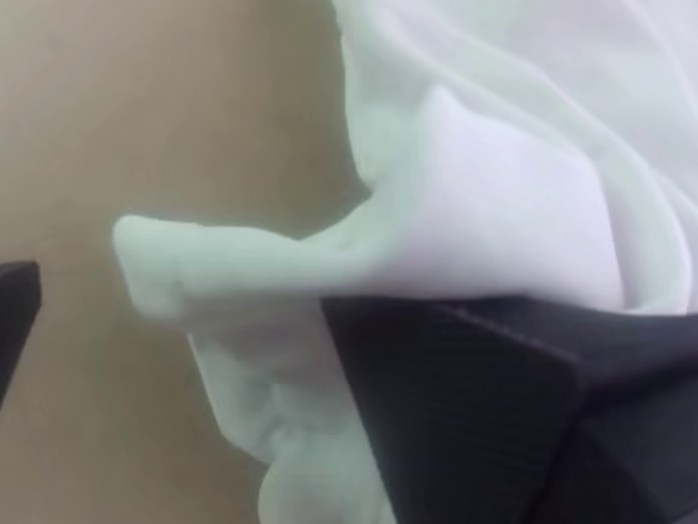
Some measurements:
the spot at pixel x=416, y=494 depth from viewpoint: 0.089 m
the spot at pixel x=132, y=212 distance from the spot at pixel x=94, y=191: 0.013 m
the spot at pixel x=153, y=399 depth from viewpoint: 0.146 m
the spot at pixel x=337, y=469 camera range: 0.139 m
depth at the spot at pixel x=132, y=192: 0.143 m
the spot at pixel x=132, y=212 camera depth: 0.143 m
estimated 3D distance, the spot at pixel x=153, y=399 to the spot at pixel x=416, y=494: 0.087 m
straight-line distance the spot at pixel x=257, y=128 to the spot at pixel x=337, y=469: 0.095 m
